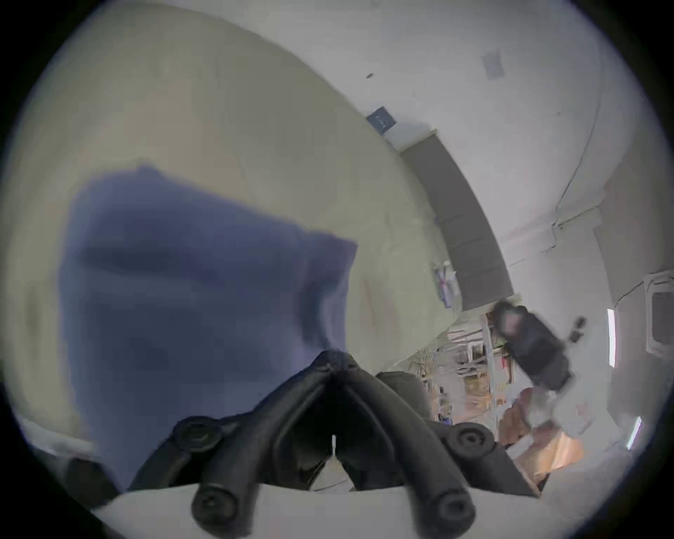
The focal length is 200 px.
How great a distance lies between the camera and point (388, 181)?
2.243 feet

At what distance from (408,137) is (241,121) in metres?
1.396

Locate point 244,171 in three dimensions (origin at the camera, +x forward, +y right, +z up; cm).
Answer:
(19.6, -10.7, 11.4)

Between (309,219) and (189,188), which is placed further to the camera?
(309,219)

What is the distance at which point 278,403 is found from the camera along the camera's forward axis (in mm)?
62

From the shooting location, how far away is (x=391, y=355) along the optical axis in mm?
329

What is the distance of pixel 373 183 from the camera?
1.772 feet

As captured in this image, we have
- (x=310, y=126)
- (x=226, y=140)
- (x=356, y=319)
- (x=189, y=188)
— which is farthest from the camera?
(x=310, y=126)

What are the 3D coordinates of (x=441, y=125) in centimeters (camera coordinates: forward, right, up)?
(107.7, 75.8, 105.9)

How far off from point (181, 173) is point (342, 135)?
0.516 meters

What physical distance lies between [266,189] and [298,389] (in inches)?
8.48

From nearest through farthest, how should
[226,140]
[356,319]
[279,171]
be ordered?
[226,140] < [279,171] < [356,319]

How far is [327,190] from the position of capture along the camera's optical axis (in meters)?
0.324

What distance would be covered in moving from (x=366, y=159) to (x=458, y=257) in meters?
0.695

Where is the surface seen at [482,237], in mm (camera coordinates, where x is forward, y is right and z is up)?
(855, 760, 171)

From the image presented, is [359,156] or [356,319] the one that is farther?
[359,156]

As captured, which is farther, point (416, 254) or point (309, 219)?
point (416, 254)

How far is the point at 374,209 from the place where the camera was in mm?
467

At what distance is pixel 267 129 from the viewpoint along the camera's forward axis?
0.249 meters

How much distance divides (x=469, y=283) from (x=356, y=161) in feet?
2.664

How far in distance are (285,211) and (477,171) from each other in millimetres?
2015

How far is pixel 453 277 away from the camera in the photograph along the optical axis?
0.888m

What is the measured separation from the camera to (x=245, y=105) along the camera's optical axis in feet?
0.741
